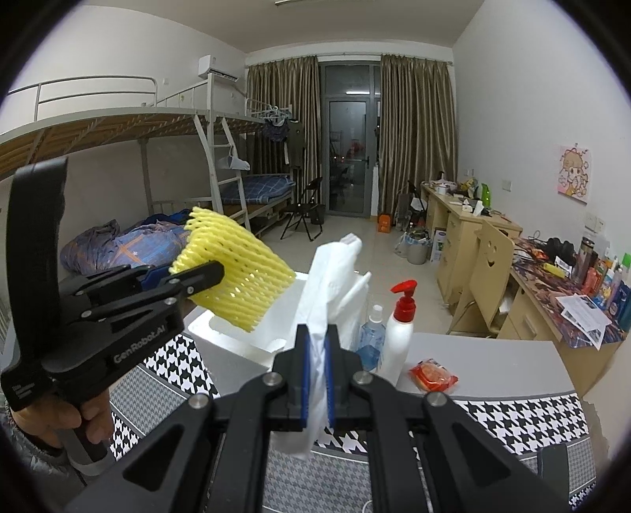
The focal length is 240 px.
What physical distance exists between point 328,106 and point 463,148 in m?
2.144

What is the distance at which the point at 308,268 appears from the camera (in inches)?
92.51

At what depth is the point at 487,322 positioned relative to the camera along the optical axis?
35.89 inches

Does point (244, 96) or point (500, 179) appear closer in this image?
point (500, 179)

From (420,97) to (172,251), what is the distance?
365.8 cm

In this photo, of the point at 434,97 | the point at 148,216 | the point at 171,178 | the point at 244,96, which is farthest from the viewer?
the point at 244,96

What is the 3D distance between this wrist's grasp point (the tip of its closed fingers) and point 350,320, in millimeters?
20

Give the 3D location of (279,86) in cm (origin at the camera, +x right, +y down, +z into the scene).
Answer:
(-57.5, -290.9, 302.0)

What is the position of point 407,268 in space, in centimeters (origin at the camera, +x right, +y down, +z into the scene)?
(92.0, 0.0, 232.3)

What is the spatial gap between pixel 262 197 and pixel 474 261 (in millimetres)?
2556

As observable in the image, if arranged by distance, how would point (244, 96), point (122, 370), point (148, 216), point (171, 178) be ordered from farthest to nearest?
point (244, 96)
point (171, 178)
point (148, 216)
point (122, 370)

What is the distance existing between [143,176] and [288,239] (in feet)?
6.299

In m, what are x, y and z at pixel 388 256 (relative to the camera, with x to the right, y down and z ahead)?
(0.799, -0.135, 2.593)

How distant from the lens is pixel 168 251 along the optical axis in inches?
48.27

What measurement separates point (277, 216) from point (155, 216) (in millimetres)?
1725

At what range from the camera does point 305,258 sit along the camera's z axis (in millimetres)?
2556

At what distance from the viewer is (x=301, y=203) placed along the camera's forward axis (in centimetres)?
328.1

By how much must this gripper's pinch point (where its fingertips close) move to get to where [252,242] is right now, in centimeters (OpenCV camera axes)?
(-5.3, -5.9, 6.5)

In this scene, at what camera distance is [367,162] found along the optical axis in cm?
349.3

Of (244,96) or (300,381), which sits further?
(244,96)

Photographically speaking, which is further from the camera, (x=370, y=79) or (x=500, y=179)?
(x=370, y=79)

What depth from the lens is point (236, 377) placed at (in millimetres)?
254

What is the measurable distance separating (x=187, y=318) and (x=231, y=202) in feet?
8.913

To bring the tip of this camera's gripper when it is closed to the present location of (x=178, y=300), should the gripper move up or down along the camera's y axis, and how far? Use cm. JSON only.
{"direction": "up", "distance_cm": 1.9}

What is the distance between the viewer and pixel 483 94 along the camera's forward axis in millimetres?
1640

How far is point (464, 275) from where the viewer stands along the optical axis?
5.230ft

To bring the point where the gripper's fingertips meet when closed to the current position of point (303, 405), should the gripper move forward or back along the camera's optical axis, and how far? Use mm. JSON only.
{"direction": "back", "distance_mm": 62}
